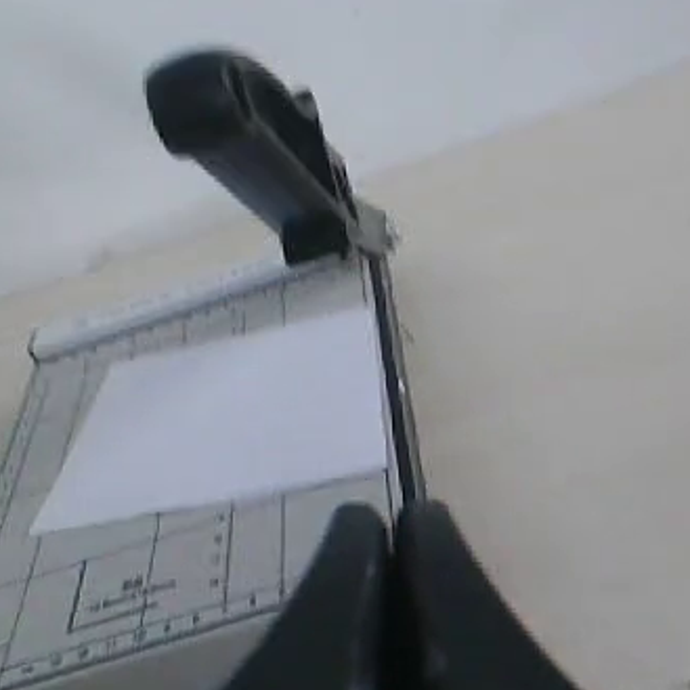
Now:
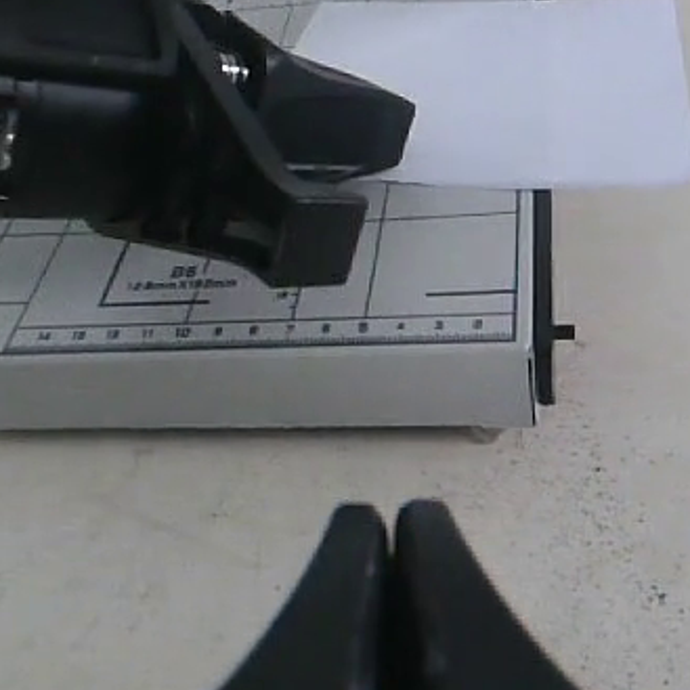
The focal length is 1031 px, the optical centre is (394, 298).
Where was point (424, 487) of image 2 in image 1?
out of view
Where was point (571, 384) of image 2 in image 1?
hidden
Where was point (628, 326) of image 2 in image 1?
[498, 535]
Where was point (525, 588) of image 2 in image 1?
out of view
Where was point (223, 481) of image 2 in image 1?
out of view
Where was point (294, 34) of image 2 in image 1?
[190, 362]
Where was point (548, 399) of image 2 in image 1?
hidden
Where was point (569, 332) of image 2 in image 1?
hidden
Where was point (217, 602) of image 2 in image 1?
out of view
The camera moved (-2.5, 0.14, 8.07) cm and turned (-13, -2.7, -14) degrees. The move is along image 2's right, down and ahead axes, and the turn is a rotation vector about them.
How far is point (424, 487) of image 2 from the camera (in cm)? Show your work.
In image 1: out of view, so can't triangulate
Depth by eye ≈ 27.7 cm
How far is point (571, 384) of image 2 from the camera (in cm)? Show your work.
In image 1: hidden, so can't triangulate
Depth by eye ≈ 29.4 cm
